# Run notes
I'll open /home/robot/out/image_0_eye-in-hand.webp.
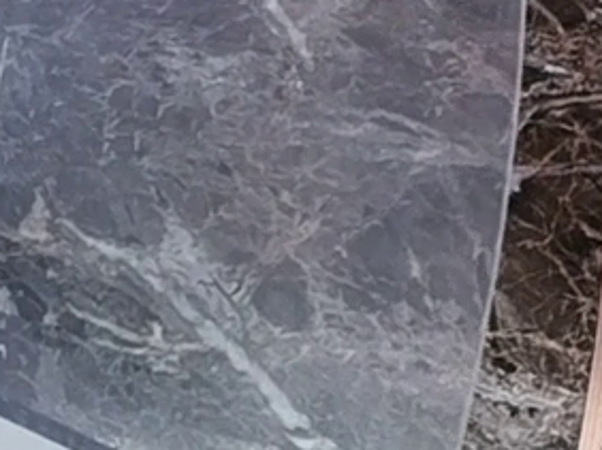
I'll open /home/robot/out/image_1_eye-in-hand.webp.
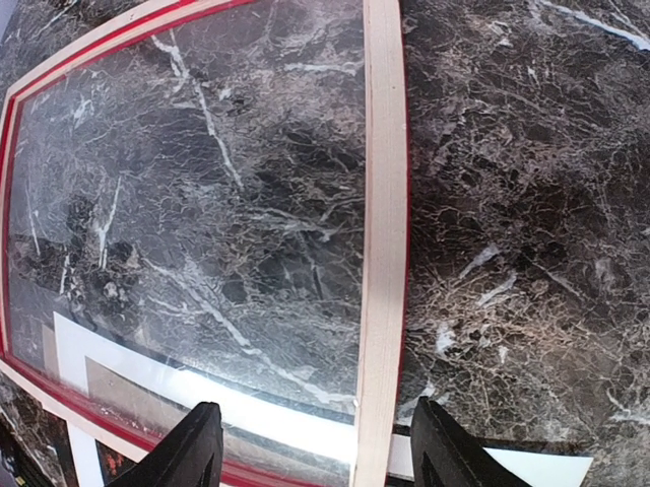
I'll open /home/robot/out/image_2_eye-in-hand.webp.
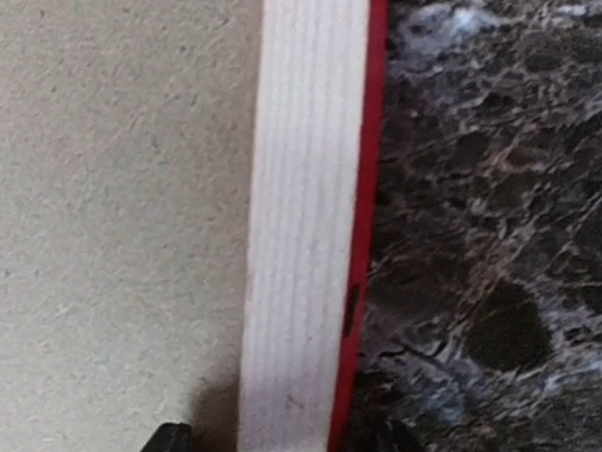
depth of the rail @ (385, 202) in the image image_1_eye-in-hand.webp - 0.141 meters
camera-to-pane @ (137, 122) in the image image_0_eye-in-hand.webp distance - 0.194 meters
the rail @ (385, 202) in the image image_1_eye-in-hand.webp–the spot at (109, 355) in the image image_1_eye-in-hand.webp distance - 0.223 meters
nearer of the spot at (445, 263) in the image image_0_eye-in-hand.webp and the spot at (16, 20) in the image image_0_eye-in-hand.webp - the spot at (445, 263) in the image image_0_eye-in-hand.webp
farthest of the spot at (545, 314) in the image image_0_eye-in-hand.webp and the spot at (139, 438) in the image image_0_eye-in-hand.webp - the spot at (139, 438) in the image image_0_eye-in-hand.webp
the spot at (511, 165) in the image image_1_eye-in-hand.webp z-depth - 0.144 meters
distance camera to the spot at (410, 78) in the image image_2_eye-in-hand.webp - 0.089 meters
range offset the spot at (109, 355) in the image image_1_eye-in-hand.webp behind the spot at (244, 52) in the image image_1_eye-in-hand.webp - 0.032 meters
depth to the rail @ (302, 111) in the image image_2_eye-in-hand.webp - 0.077 meters
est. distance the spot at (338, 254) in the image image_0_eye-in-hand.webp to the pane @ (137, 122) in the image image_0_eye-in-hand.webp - 0.068 meters
